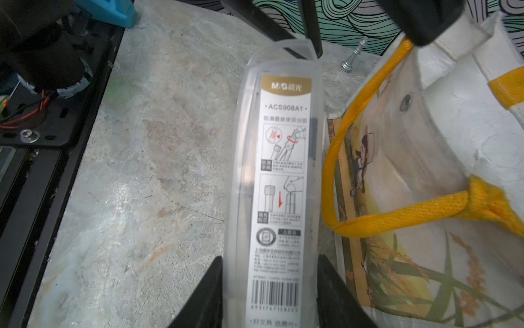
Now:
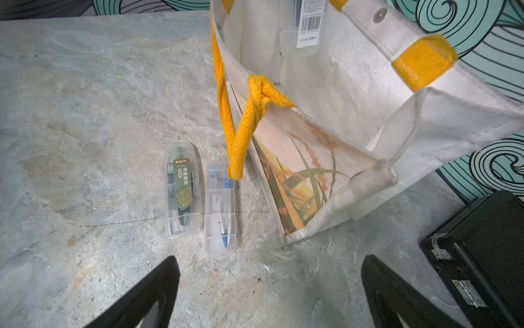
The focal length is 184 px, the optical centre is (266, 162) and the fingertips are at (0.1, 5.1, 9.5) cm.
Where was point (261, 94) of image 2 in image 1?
[486, 206]
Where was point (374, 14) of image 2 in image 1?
out of view
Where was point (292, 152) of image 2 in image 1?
[434, 248]
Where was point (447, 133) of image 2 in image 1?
out of view
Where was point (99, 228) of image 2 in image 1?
[185, 211]
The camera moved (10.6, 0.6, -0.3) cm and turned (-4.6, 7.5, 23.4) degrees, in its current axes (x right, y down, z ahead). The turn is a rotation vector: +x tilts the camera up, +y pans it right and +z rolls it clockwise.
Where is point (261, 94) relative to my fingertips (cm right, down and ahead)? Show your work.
Same point in image 1: (486, 206)
Lens distortion: small
Without the rotation = (486, 206) rotated by (4.6, -7.5, -23.4) degrees = (433, 112)
Parallax in x = 433 − 261 = 172 px
Pixels from centre = 433 − 266 = 167 px
Depth = (focal length × move right − pixels from centre × move ahead) ÷ parallax = (184 × 10.6 − 167 × (-0.3)) ÷ 172 = (1950.4 − (-50.1)) ÷ 172 = 2000.5 ÷ 172 = 11.6 cm
Right of the camera ≈ -0.3 cm
Down from the camera ≈ -4.0 cm
From the fingertips = (right, down, depth) − fingertips = (-0.3, -4.0, 11.6) − (0.1, 5.1, 9.5) = (-0.4, -9.1, 2.1) cm
If I closed now, would that point be between the fingertips? no
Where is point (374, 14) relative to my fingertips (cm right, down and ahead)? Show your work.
Same point in image 1: out of view, so can't triangulate
Depth ≈ 20.8 cm
Right of the camera ≈ 12.2 cm
Down from the camera ≈ -15.6 cm
From the fingertips = (right, down, depth) − fingertips = (12.2, -15.6, 20.8) − (0.1, 5.1, 9.5) = (12.1, -20.7, 11.3) cm
If I closed now, would that point be between the fingertips? no
